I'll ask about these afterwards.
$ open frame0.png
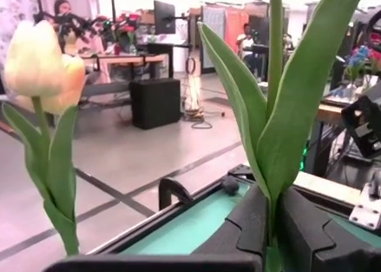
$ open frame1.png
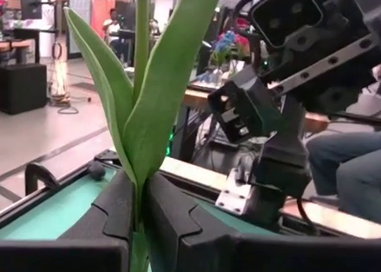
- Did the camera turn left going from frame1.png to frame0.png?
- Yes
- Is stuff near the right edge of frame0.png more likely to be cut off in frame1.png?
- No
